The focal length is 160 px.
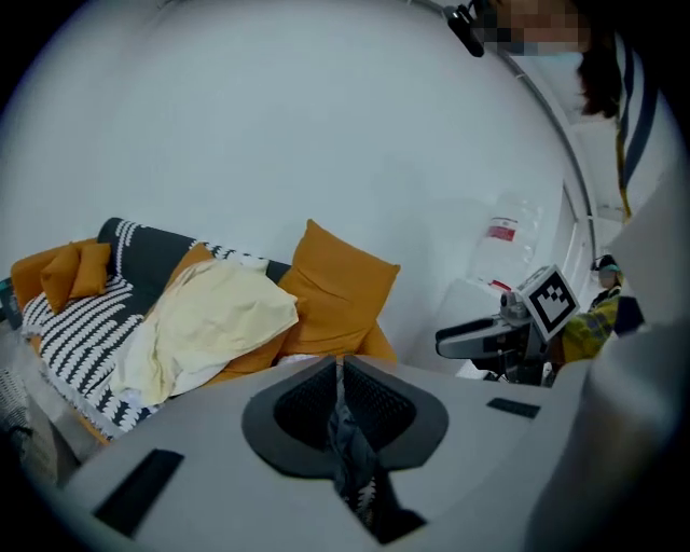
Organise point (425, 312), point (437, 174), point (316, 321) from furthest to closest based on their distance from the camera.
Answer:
point (425, 312) > point (437, 174) > point (316, 321)

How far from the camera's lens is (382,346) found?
526 mm

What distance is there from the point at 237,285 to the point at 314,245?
273mm

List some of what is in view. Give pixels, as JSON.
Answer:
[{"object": "grey cloth", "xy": [347, 442]}]

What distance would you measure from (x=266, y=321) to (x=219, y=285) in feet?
0.642

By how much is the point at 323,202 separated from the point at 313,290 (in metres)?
0.348

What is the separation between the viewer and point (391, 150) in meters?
0.562

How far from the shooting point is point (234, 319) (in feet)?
1.058

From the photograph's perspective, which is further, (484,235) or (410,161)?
(484,235)

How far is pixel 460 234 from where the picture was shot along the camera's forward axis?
0.705 m

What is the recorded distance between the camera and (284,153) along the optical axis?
529 mm

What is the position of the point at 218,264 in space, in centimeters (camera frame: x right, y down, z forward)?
(-40.7, -4.0, 46.9)

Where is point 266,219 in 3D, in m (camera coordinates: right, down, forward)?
(-0.293, -0.228, 0.596)

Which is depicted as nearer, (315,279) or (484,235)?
(315,279)

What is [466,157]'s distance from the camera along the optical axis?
0.583 m

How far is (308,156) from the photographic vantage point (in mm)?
545

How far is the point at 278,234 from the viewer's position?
24.39 inches

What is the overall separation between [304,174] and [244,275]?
0.438 metres
